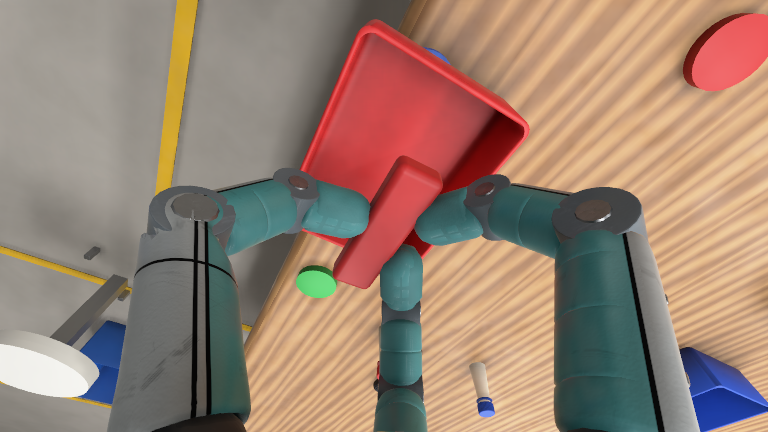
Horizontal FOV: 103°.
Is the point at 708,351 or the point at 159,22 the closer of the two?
the point at 708,351

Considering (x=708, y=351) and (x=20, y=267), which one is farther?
(x=20, y=267)

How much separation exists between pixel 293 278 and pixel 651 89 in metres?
0.353

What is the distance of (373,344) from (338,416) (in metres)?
0.239

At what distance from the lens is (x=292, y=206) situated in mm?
95

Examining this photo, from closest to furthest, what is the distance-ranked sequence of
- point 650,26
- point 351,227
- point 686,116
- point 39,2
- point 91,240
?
1. point 351,227
2. point 650,26
3. point 686,116
4. point 39,2
5. point 91,240

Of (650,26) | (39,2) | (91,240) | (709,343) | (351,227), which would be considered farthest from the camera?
(91,240)

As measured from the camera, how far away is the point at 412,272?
0.123 meters

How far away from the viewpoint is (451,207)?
104 mm

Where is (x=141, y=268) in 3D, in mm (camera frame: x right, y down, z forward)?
(-48, 10, 62)

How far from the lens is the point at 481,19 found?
197mm

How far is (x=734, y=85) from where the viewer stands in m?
0.213

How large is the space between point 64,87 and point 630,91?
1450 millimetres

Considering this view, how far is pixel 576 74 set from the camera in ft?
0.699

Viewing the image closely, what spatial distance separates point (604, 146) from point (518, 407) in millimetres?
452

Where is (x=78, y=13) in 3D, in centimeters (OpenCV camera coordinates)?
(-85.2, -56.5, 86.2)

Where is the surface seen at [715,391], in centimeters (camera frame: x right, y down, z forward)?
(45.3, 24.0, 42.3)

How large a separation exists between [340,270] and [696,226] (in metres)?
0.341

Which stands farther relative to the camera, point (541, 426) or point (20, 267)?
point (20, 267)

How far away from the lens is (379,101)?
216 millimetres

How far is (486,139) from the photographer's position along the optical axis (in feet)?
0.720

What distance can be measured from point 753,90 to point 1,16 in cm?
156.6

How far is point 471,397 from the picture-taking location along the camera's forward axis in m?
0.490
